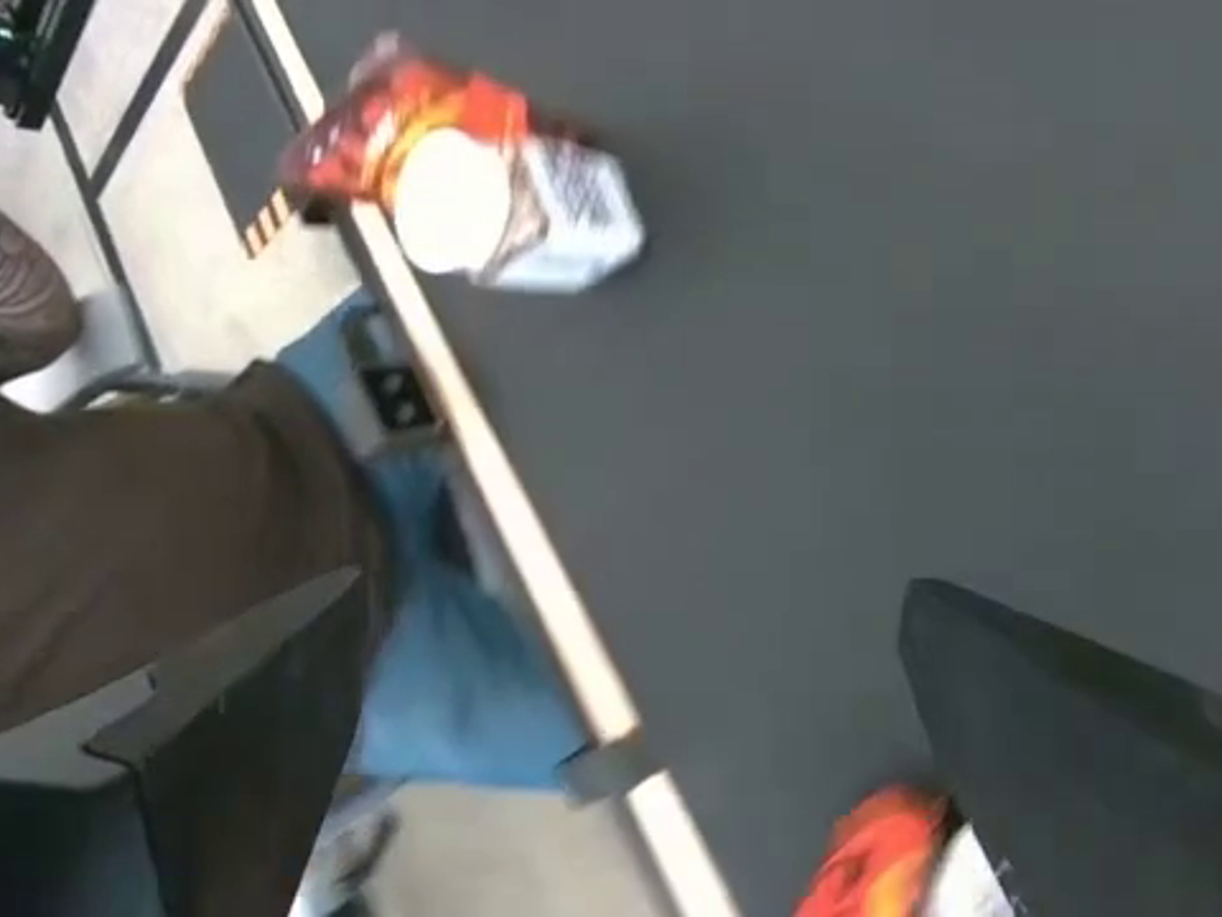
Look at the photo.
I'd like to know the width of the white-lidded jar. In cm, please. Just the number. 5.4
How far is the white-lidded jar from me, looking through this camera? In cm, please. Just the number. 30.0
For this image, determine the depth of the white jar lid. In cm, please. Just the number. 29.4
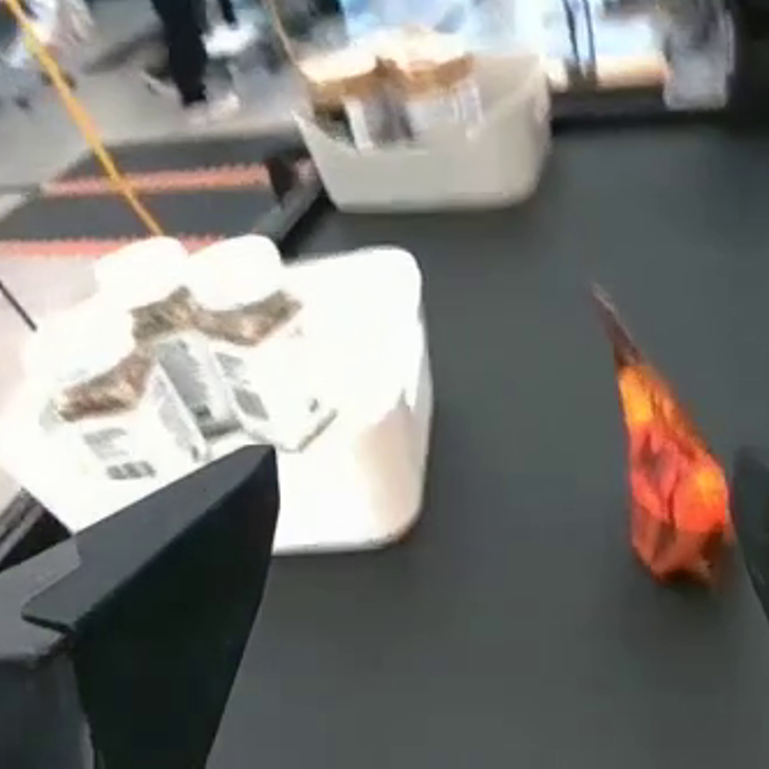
I'd like to know the width of the white lid at (235, 267). In cm, please. Just the number. 4.4
How far is the red-orange sachet from me, looking through this camera? In cm, please. Just the number. 28.1
For this image, determine the depth of the white lid at (235, 267). In cm, please. Just the number. 36.3
